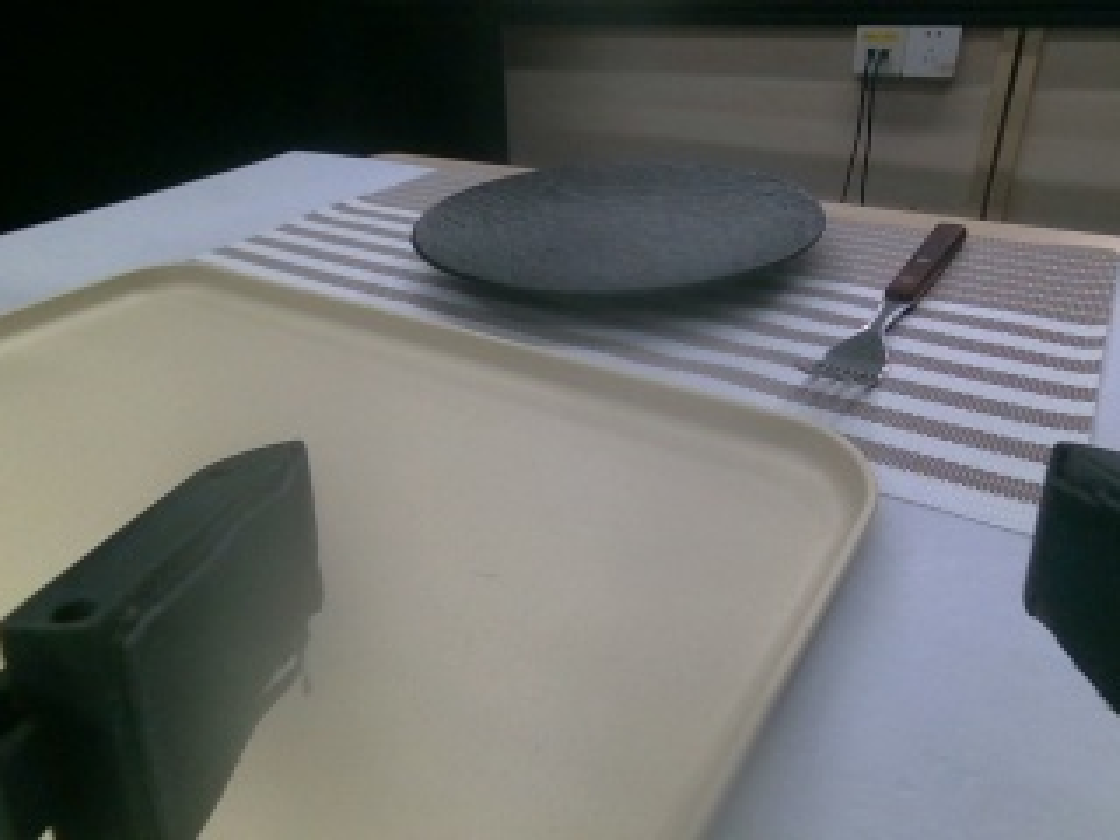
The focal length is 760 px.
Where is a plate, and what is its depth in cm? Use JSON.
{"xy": [589, 229], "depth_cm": 42.1}
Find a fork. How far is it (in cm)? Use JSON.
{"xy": [855, 358], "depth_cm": 29.2}
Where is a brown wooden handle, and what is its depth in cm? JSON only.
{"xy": [932, 253], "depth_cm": 35.9}
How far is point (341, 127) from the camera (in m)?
1.059
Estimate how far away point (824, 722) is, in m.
0.160
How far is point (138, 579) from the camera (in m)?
0.062
